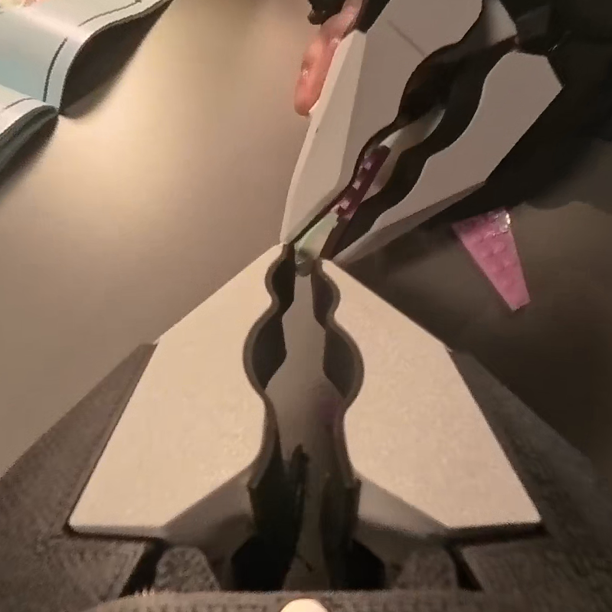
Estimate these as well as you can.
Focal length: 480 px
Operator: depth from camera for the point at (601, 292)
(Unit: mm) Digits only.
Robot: 218
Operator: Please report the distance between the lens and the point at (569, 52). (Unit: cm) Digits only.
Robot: 15.8
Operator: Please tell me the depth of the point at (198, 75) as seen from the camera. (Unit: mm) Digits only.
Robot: 234
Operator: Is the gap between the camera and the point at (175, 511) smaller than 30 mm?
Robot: nope
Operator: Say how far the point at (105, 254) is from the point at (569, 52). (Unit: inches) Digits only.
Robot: 6.9
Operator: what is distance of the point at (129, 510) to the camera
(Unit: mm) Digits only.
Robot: 66
